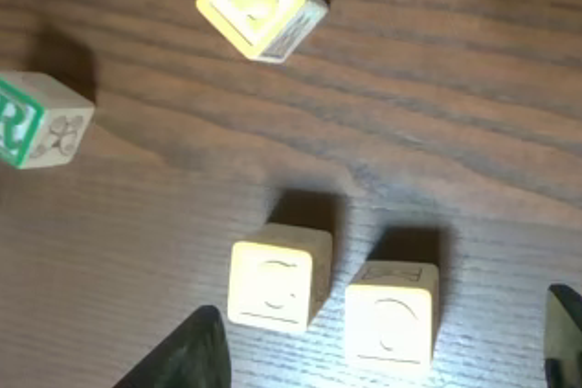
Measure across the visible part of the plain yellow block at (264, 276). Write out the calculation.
Actual size ≈ 3.6 cm
Opposite edges: (230, 273), (328, 282)
Size in the image = √((328 - 230)² + (282 - 273)²) = 98 px
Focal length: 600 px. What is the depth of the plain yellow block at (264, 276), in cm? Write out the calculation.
Depth = focal length · actual size / size in the image = 600 · 3.6 / 98 = 22.0 cm
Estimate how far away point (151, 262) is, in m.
0.253
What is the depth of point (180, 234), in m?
0.250
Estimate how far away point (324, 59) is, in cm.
23.3
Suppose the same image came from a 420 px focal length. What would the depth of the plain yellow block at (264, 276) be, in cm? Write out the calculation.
Depth = focal length · actual size / size in the image = 420 · 3.6 / 98 = 15.4 cm
